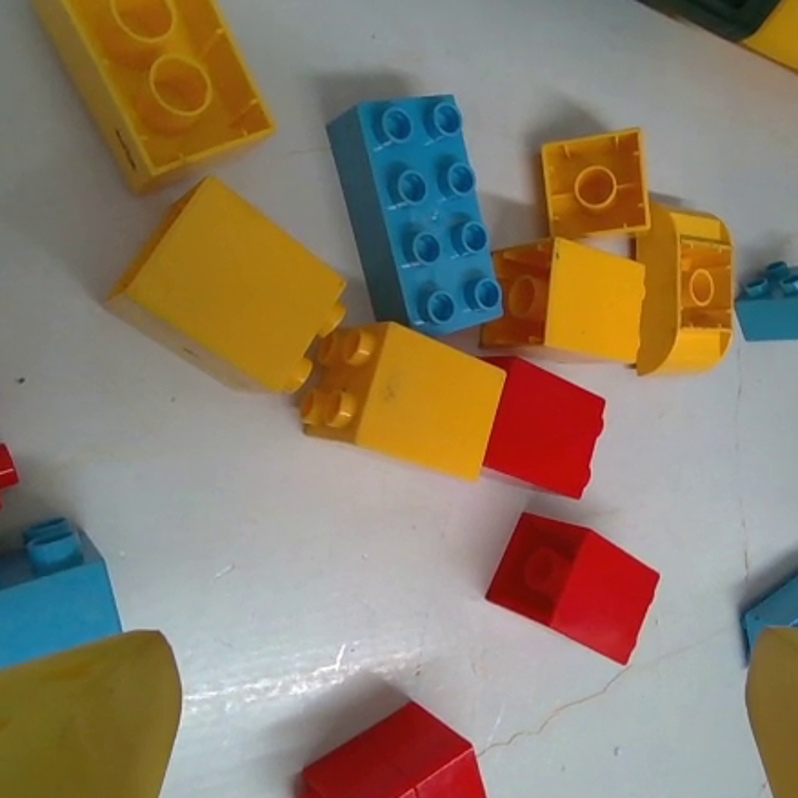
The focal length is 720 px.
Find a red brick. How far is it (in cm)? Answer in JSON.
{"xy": [395, 784], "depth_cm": 18.5}
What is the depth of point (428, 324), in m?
0.194
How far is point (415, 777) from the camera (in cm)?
18.5
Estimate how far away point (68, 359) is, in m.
0.163
